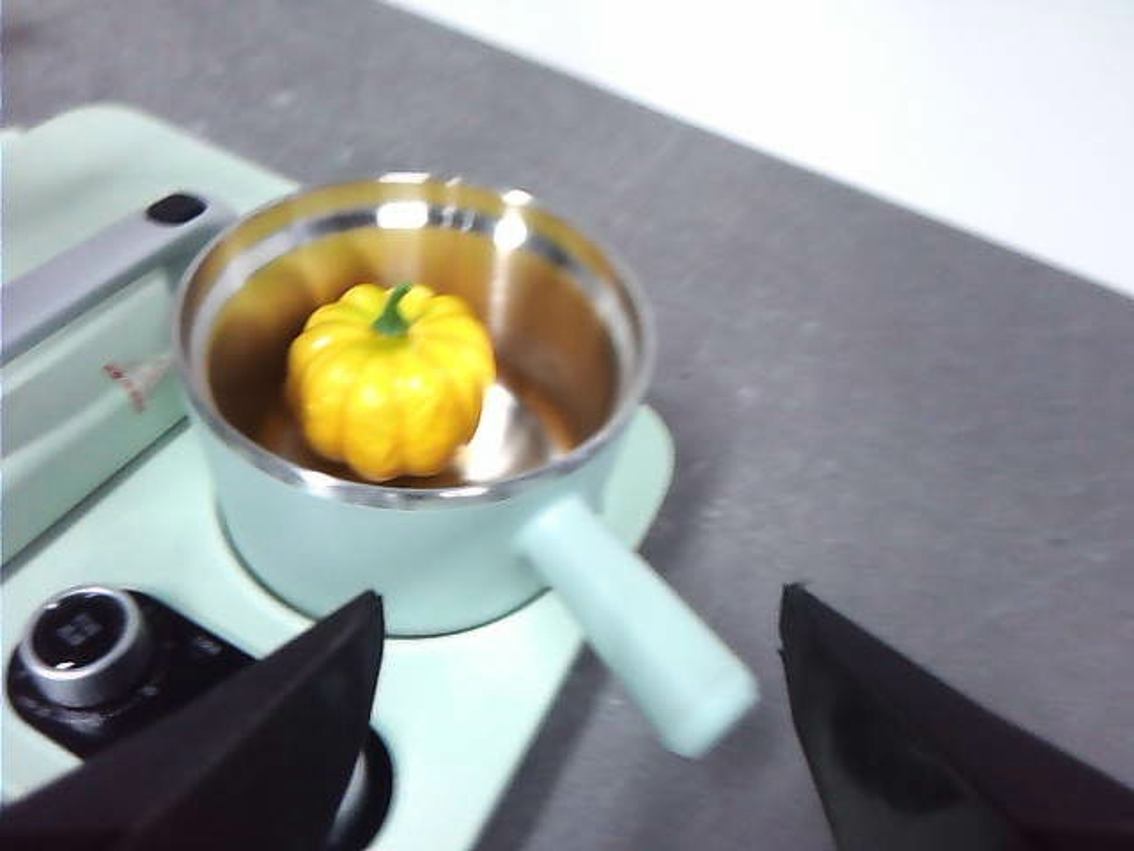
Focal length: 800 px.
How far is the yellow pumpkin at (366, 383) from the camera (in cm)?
30.9
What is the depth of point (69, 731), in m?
0.245
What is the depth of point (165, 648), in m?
0.266
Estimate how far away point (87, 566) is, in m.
0.282
